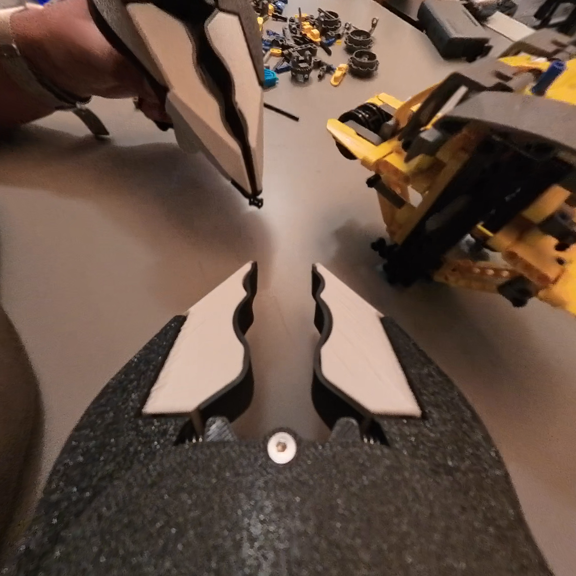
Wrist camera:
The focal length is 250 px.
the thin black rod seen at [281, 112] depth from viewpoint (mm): 281
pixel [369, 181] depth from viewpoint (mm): 174
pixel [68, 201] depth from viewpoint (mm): 216
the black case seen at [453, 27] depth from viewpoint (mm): 343
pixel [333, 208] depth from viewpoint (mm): 225
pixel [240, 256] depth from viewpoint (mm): 199
